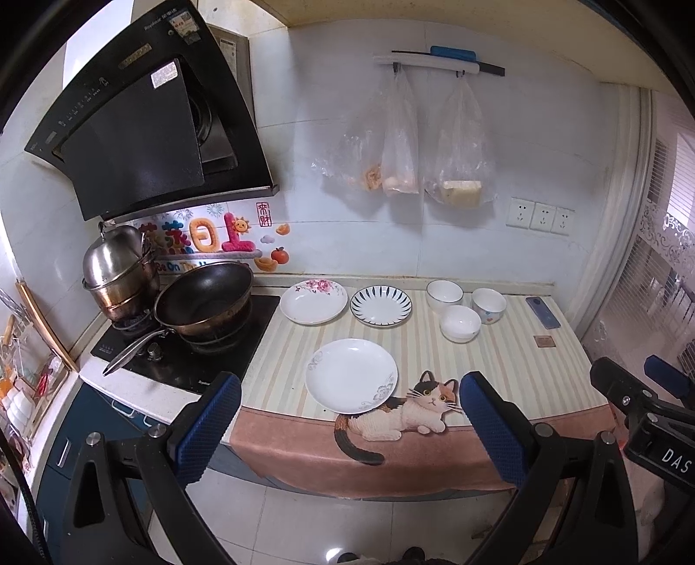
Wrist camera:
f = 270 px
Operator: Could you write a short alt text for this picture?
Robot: A home kitchen with a stove under a black range hood, beside a covered counter set with dishes.
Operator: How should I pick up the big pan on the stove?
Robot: Grip it firmly by its long handle and keep it level, checking first that it isn't hot.
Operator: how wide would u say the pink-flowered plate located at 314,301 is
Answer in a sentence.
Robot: Edge to edge, the pink-flowered plate located at 314,301 spans 20.5 cm.
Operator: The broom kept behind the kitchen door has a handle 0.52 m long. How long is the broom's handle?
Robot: 0.52 m
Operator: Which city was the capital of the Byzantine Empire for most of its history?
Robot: Constantinople
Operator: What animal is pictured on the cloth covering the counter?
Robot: A cat lying down is pictured near the front edge of the cloth.
